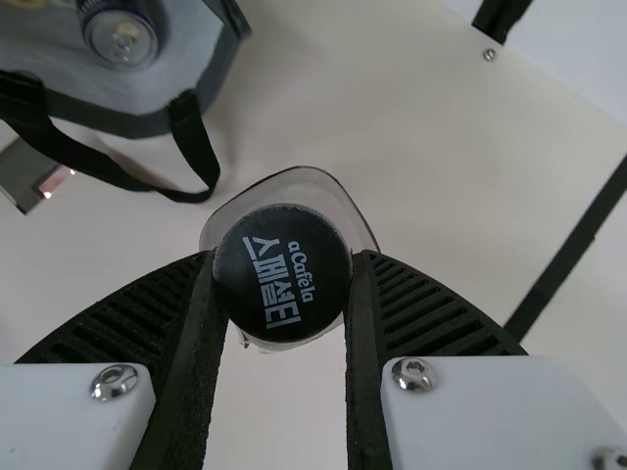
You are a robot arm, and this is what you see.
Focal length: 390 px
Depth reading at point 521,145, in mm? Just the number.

363

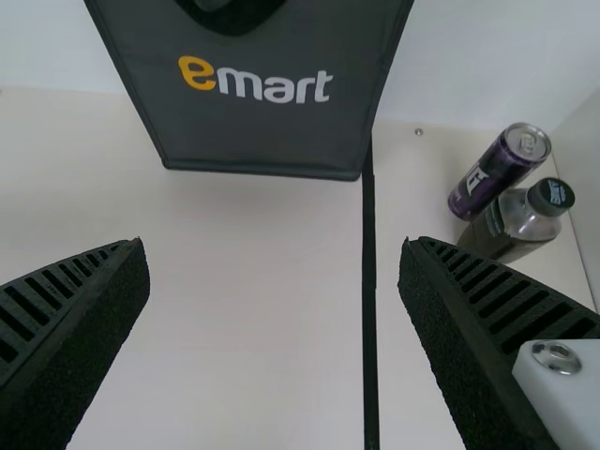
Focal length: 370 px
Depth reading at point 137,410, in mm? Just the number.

406

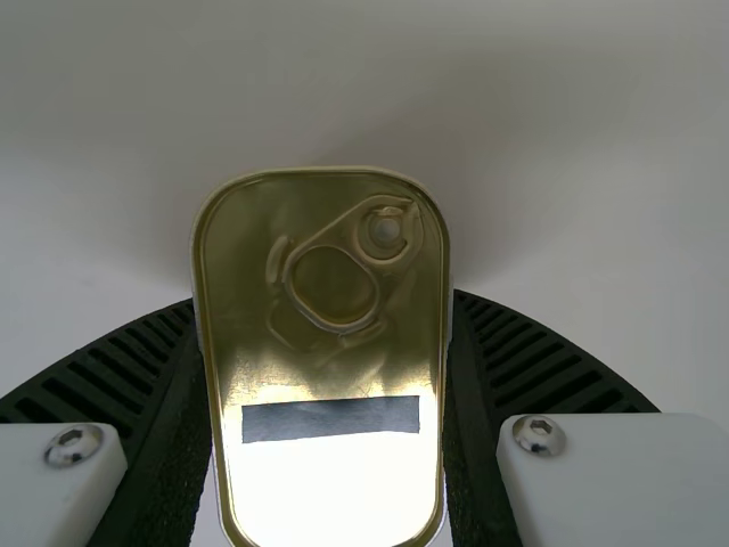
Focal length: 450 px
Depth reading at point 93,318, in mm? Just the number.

148

